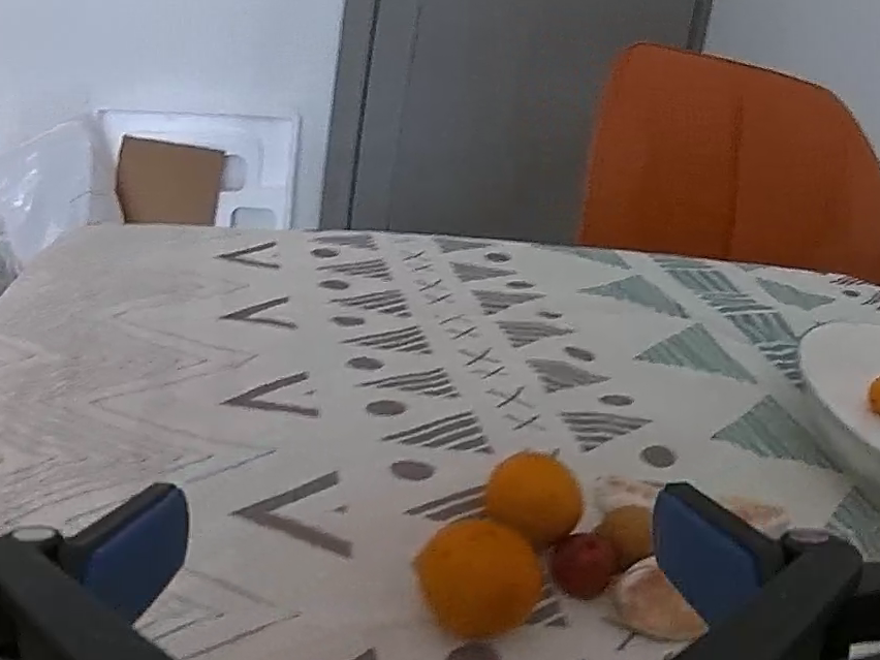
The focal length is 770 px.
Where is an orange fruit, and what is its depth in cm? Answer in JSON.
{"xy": [475, 568], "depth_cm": 23.5}
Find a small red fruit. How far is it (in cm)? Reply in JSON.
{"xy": [585, 564], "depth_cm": 26.3}
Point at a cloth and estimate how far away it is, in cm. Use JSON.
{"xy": [332, 396], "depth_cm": 35.7}
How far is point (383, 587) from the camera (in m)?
0.26
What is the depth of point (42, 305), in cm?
39.6
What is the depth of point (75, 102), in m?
1.54
